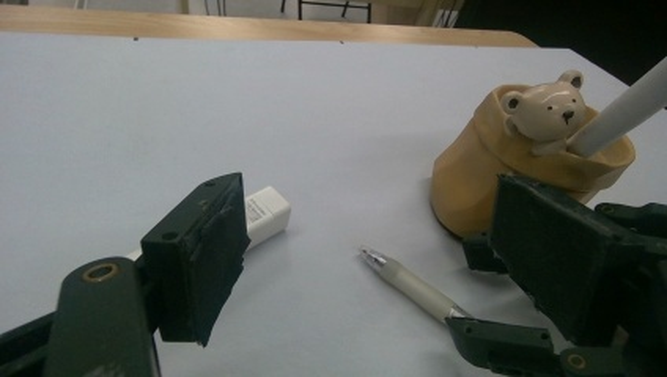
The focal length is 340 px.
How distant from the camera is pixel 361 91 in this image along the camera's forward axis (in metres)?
0.311

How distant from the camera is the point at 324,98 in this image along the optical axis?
0.292 m

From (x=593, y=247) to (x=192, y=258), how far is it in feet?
0.264

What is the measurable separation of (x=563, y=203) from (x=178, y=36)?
0.381 metres

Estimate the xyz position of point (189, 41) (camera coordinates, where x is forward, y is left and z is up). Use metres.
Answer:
(0.311, 0.132, 0.135)

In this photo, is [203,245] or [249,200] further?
[249,200]

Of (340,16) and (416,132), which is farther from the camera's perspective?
(340,16)

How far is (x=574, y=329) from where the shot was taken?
0.072m

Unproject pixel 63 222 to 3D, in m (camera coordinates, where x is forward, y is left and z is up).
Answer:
(0.166, 0.132, -0.017)

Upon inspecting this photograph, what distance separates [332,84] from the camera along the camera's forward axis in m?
0.311

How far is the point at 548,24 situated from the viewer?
1.080m

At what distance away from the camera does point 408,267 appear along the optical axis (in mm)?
190

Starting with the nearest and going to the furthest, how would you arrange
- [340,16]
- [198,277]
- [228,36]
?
1. [198,277]
2. [228,36]
3. [340,16]

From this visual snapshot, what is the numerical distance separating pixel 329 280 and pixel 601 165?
143mm

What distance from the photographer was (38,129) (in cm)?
20.2

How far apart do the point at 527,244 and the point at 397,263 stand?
98mm

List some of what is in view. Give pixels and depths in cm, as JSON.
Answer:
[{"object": "pen", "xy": [409, 283], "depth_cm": 17.4}, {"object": "small white rectangular block", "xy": [266, 214], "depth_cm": 17.1}]

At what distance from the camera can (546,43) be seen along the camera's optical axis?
1095mm
